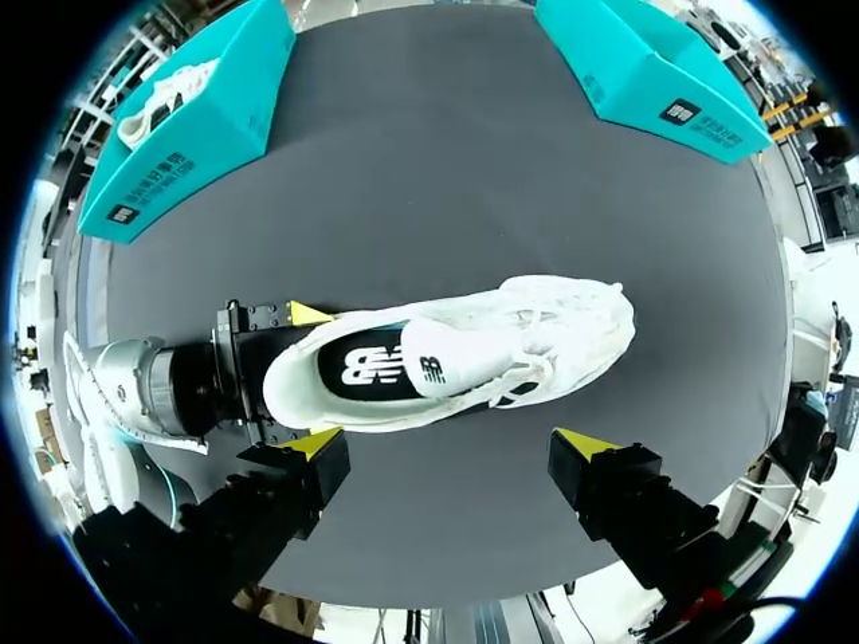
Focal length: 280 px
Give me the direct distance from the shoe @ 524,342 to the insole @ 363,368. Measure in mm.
approx 123 millimetres
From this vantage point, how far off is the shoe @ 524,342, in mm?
Maybe 175 millimetres.
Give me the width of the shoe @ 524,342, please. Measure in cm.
Around 7.1 centimetres across.
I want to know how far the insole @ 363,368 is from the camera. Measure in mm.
It's 212 millimetres away.
